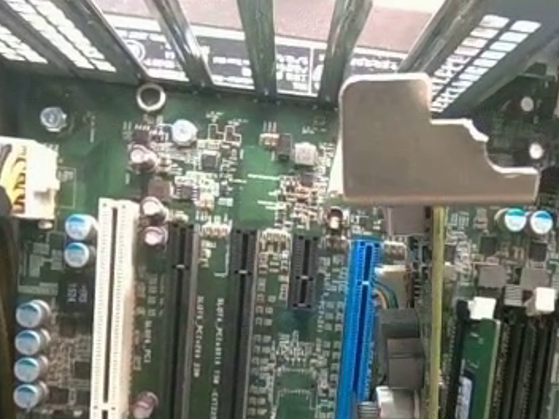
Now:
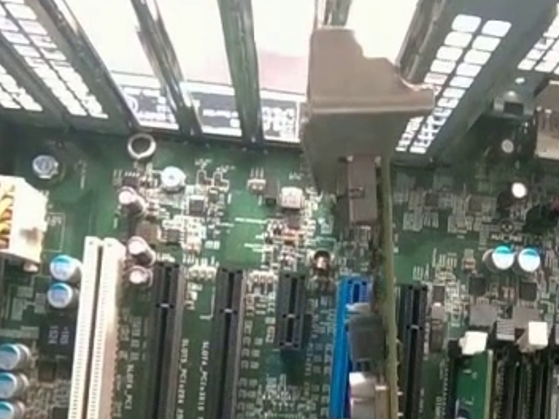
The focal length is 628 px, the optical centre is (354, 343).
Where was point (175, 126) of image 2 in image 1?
[184, 77]
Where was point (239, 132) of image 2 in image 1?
[251, 83]
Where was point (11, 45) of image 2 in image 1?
[14, 10]
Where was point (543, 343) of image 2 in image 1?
[550, 309]
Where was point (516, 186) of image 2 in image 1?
[534, 146]
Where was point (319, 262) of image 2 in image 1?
[333, 222]
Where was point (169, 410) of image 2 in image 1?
[186, 365]
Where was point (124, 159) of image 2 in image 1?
[133, 110]
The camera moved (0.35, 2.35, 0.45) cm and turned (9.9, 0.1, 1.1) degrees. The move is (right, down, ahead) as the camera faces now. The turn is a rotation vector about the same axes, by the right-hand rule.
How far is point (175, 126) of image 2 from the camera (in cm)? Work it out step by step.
Match in image 1: (184, 77)
Lens distortion: small
Without the rotation = (184, 77) rotated by (-9.9, -0.1, -1.1) degrees = (188, 200)
Disparity in y = 200 − 126 = 74 px
Pixels from centre = 200 − 343 = -143 px
Depth = (focal length × move down − pixels from centre × move ahead) ÷ disparity = (628 × 2.35 − (-143) × 0.45) ÷ 74 = (1475.8 − (-64.35)) ÷ 74 = 1540.15 ÷ 74 = 20.8 cm
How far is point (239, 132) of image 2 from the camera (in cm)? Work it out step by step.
Match in image 1: (251, 83)
Lens distortion: small
Without the rotation = (251, 83) rotated by (-9.9, -0.1, -1.1) degrees = (252, 205)
Disparity in y = 205 − 132 = 73 px
Pixels from centre = 205 − 343 = -138 px
Depth = (focal length × move down − pixels from centre × move ahead) ÷ disparity = (628 × 2.35 − (-138) × 0.45) ÷ 73 = (1475.8 − (-62.1)) ÷ 73 = 1537.9 ÷ 73 = 21.1 cm
